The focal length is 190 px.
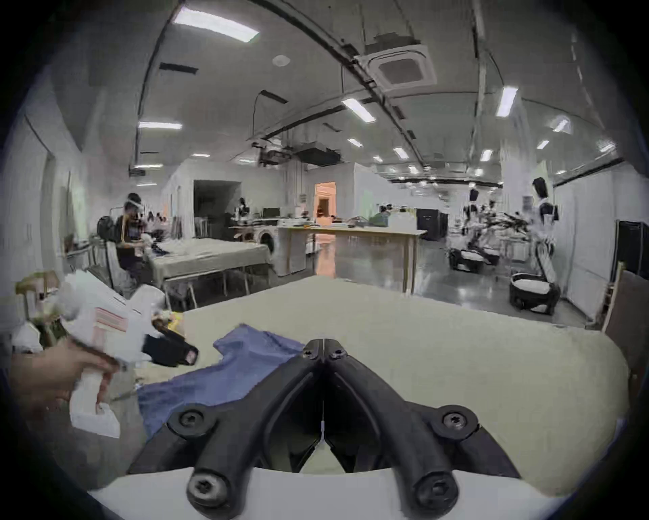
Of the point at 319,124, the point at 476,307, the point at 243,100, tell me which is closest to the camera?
the point at 476,307

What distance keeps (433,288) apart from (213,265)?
8.812 feet

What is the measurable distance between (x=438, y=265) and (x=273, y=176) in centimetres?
724.2

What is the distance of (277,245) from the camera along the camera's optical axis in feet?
8.840

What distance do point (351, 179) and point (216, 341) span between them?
288.42 inches

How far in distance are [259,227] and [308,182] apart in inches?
239.97

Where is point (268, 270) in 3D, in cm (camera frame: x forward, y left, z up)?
(210.6, 63.6, -11.7)

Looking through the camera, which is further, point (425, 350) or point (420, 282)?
point (420, 282)

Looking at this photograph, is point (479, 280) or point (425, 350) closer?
point (425, 350)

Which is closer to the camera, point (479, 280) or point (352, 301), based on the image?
point (352, 301)

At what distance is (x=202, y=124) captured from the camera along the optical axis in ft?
14.923

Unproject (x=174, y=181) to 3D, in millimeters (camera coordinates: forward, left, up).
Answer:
(5348, 5630, 2956)

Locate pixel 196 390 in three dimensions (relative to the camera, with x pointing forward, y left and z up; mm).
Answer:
(328, 313, -317)

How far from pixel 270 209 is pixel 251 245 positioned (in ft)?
19.674

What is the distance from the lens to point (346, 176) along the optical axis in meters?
7.022

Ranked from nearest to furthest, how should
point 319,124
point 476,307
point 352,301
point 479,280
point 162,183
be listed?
1. point 352,301
2. point 476,307
3. point 479,280
4. point 162,183
5. point 319,124

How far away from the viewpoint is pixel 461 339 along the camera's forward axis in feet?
1.792

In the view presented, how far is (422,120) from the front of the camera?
5.542m

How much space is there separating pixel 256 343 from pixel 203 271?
1.229 m

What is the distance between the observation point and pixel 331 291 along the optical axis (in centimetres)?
105.2

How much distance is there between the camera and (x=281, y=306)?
34.21 inches

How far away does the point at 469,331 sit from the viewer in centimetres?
58.1

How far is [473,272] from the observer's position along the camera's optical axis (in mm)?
2863
